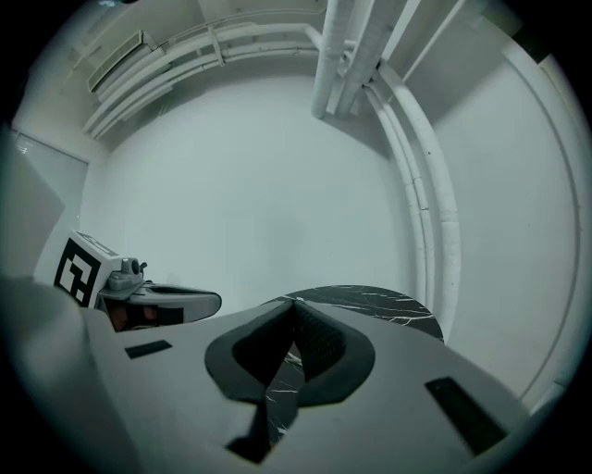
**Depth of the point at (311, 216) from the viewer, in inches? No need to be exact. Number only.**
34

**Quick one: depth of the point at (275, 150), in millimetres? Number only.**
884

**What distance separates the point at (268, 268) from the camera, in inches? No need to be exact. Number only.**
34

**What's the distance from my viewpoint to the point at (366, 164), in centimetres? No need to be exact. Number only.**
89

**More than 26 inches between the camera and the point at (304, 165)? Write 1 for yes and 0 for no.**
1

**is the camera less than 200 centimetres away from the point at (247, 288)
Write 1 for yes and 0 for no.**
1

